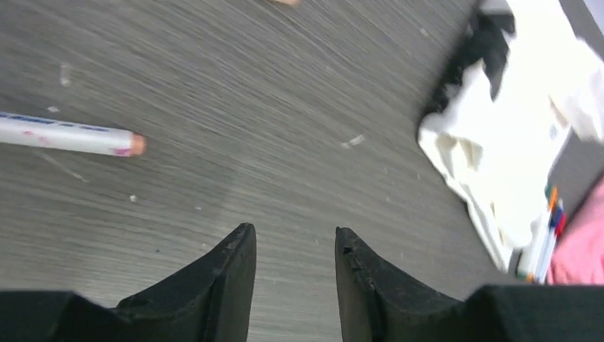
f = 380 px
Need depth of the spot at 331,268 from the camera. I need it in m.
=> 0.278m
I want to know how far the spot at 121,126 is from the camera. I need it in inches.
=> 7.6in
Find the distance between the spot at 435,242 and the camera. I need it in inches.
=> 13.7in
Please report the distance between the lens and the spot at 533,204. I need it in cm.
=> 39.8cm
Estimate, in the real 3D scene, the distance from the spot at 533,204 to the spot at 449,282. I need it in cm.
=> 13.0cm
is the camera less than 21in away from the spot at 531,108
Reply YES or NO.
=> YES
